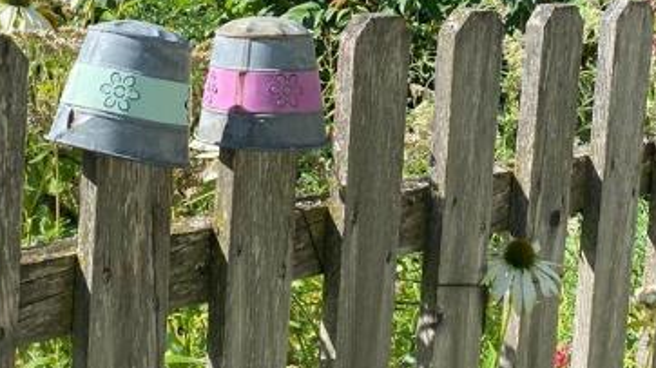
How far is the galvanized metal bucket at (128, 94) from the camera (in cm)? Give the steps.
Edges: (127, 20), (127, 161)
Real span ≈ 13.3 cm
Span in pixels = 161 − 20 = 141 px
Focal length ≈ 1250 px
Depth = focal length × real span / span in pixels = 1250 × 13.3 / 141 = 117.9 cm
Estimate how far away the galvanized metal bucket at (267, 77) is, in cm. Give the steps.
Edges: (260, 17), (260, 151)
Real span ≈ 14.0 cm
Span in pixels = 151 − 17 = 134 px
Depth = focal length × real span / span in pixels = 1250 × 14.0 / 134 = 130.6 cm
